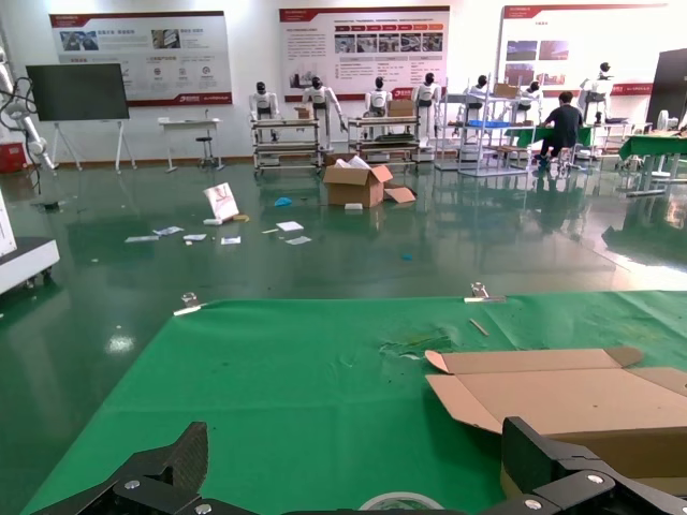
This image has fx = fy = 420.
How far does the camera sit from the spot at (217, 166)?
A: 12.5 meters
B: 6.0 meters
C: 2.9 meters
B
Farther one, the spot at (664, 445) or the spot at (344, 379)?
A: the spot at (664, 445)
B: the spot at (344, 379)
B
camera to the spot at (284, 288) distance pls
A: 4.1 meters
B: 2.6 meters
B
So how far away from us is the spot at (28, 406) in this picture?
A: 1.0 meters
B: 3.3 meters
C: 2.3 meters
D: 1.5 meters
D
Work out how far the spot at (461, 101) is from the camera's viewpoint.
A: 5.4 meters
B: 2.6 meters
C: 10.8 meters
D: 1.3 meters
A
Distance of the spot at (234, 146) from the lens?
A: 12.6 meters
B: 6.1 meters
B
